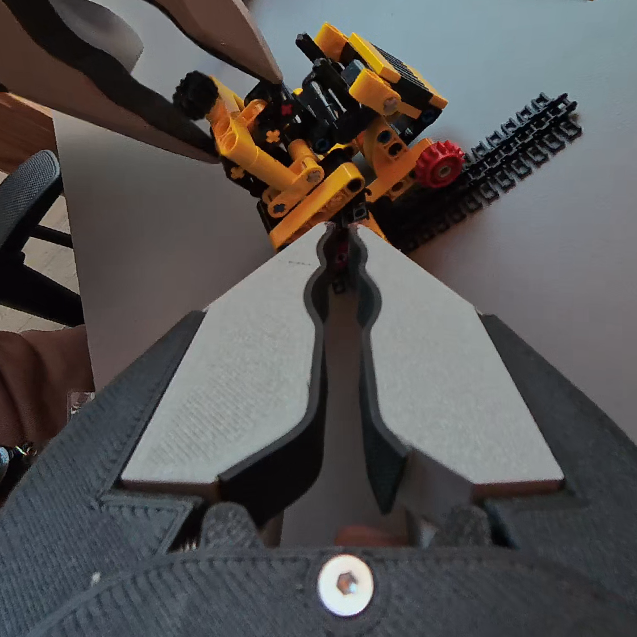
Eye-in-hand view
Query: For this image, determine the depth of the red gear at (439, 162).
Result: 143mm
Query: What distance is the black track strip at (501, 162) from the camera at?
Result: 154mm
Query: Find the depth of the model at (324, 138).
Result: 142mm
